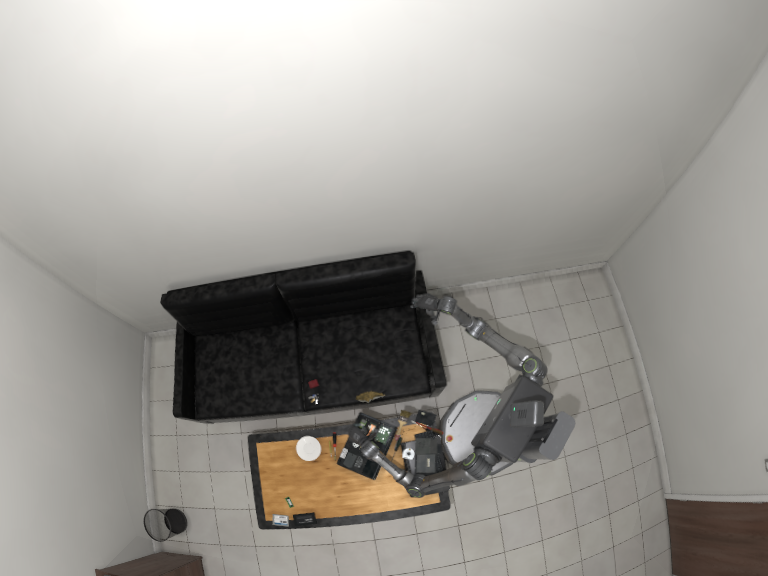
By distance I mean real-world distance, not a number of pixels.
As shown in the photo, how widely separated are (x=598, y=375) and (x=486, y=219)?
5.535 ft

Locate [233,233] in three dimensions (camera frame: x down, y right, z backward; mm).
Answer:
(-284, -783, -1783)

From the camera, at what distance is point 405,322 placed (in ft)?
8.012

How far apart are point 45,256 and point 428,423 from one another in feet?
8.345

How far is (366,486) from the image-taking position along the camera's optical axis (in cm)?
188.8

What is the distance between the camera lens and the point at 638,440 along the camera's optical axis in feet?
7.600

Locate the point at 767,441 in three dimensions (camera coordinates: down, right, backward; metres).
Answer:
(0.907, 2.265, -1.156)

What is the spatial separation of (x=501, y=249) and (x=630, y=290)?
1318 mm

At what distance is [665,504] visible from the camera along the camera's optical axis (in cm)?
204.6

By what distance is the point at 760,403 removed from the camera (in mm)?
1258

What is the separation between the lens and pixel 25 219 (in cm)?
122.7

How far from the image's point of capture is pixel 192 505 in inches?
88.26

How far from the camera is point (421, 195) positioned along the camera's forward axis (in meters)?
1.766

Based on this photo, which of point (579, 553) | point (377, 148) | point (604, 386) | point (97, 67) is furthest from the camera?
point (604, 386)

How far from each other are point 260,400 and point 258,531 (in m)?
1.065

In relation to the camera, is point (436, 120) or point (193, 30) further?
point (436, 120)

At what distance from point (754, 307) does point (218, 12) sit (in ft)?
9.278

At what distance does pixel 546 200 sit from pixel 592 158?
1.279ft

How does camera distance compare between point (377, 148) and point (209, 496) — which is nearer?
point (377, 148)

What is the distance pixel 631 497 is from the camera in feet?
6.969

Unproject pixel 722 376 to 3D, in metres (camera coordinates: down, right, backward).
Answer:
(0.575, 2.198, -1.605)

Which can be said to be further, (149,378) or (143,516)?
(149,378)

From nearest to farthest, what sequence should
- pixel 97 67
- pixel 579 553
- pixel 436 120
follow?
1. pixel 97 67
2. pixel 436 120
3. pixel 579 553
